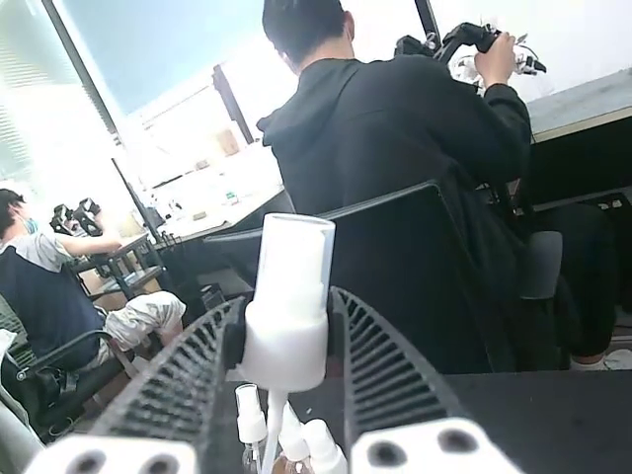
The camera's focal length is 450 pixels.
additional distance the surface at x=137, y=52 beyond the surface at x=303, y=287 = 2.2 m
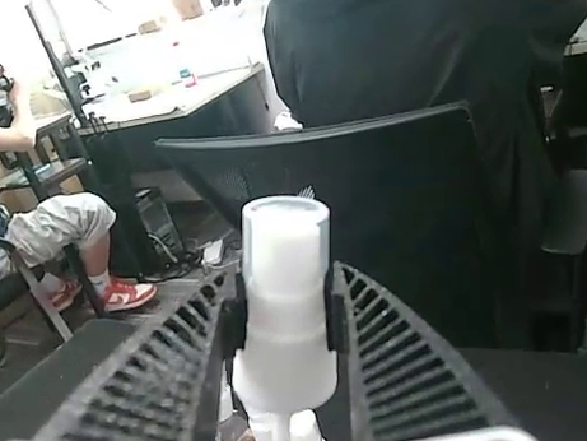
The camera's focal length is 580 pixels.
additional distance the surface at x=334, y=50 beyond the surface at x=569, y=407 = 0.3 m
